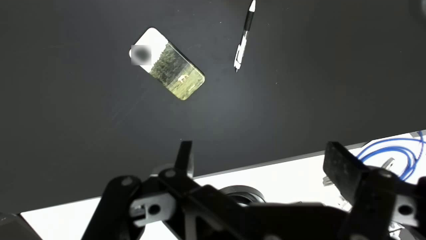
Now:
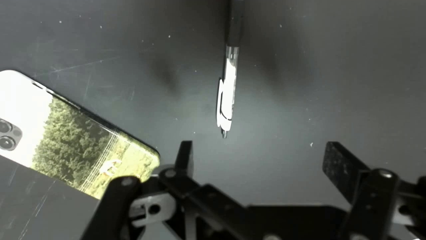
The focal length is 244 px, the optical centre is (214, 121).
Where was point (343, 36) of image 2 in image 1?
[296, 32]
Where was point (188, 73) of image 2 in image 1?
[225, 39]
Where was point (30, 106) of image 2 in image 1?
[157, 44]
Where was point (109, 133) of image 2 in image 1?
[186, 62]
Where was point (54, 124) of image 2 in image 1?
[165, 54]
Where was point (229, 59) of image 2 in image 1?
[244, 35]
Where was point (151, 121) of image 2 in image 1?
[204, 59]
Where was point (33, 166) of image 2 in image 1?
[150, 72]
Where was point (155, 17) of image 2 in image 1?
[216, 13]
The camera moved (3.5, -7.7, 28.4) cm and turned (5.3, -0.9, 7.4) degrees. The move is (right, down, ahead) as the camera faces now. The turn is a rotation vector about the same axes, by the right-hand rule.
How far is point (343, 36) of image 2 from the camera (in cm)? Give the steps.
Match in image 1: (296, 32)
Lens distortion: small
Corrected for the turn = (296, 32) rotated by (-5.3, 0.9, -7.4) degrees = (287, 47)
Shift in x = 287 - 343 = -56 px
Pixels from centre = 287 - 214 = 73 px
Depth = (focal length * move right - pixels from centre * move ahead) / shift = (244 * 3.5 - 73 * 28.4) / (-56) = (854 - 2073.2) / (-56) = -1219.2 / (-56) = 21.8 cm
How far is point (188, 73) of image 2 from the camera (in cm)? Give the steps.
Match in image 1: (225, 39)
Lens distortion: small
Corrected for the turn = (225, 39) rotated by (-5.3, 0.9, -7.4) degrees = (220, 62)
Shift in x = 220 - 188 = 32 px
Pixels from centre = 220 - 214 = 6 px
Depth = (focal length * move right - pixels from centre * move ahead) / shift = (244 * 3.5 - 6 * 28.4) / 32 = (854 - 170.4) / 32 = 683.6 / 32 = 21.4 cm
